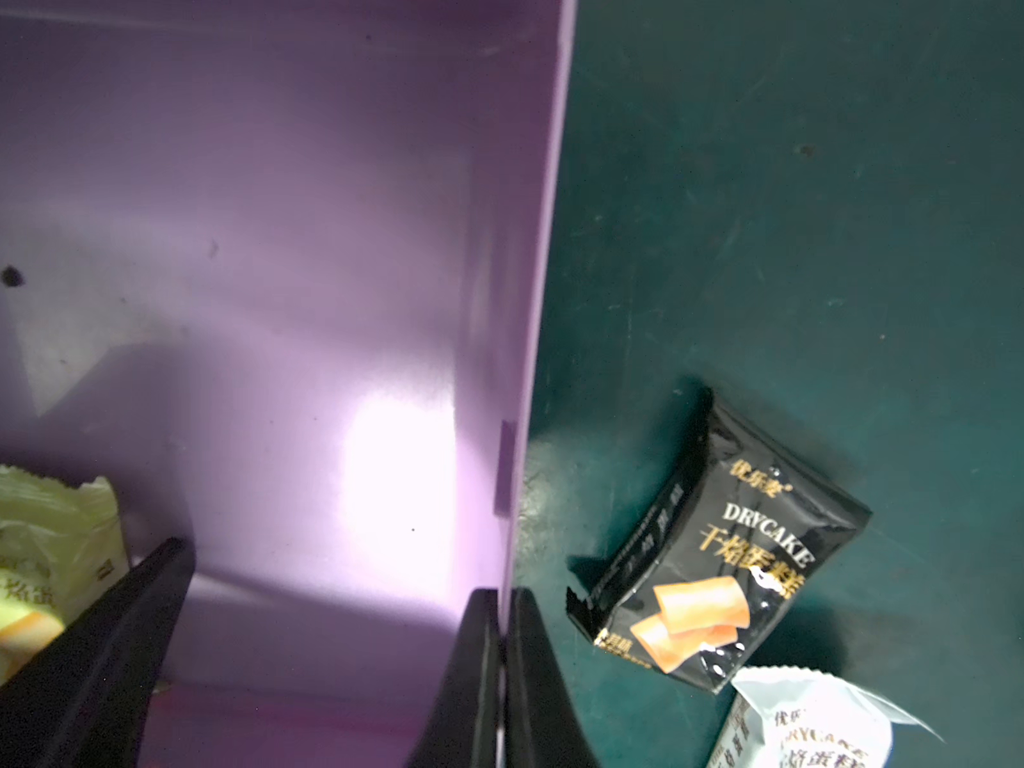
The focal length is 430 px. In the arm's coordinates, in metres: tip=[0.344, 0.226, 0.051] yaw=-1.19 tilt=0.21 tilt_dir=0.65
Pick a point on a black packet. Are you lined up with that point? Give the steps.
Black packet: at (721, 552)
Going straight down, the gripper lands at: (495, 518)
Error right in the image ≈ 0.061 m
Error up in the image ≈ 0.002 m
Image right, in the arm's axes = (cos(yaw), sin(yaw)) = (cos(-1.19), sin(-1.19)) = (0.372, -0.928)
Image up, in the arm's axes = (-sin(yaw), cos(yaw)) = (0.928, 0.372)
Move = error right · image right + error up · image up = 0.061 · (0.372, -0.928) + 0.002 · (0.928, 0.372) = (0.025, -0.056) m
Target = tip + move = (0.344, 0.226) + (0.025, -0.056) = (0.369, 0.170) m
Distance to move = √(0.025² + (-0.056)²) = 0.061 m
Lined up (within 0.02 m)? 0.061 ≥ 0.02, so no
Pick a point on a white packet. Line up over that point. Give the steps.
White packet: at (796, 724)
Going straight down, the gripper lands at: (495, 518)
Error right in the image ≈ 0.093 m
Error up in the image ≈ -0.056 m
Image right, in the arm's axes = (cos(yaw), sin(yaw)) = (cos(-1.19), sin(-1.19)) = (0.372, -0.928)
Image up, in the arm's axes = (-sin(yaw), cos(yaw)) = (0.928, 0.372)
Move = error right · image right + error up · image up = 0.093 · (0.372, -0.928) + (-0.056) · (0.928, 0.372) = (-0.017, -0.107) m
Target = tip + move = (0.344, 0.226) + (-0.017, -0.107) = (0.327, 0.119) m
Distance to move = √((-0.017)² + (-0.107)²) = 0.108 m
Lined up before moving (within 0.02 m)? 0.108 ≥ 0.02, so no
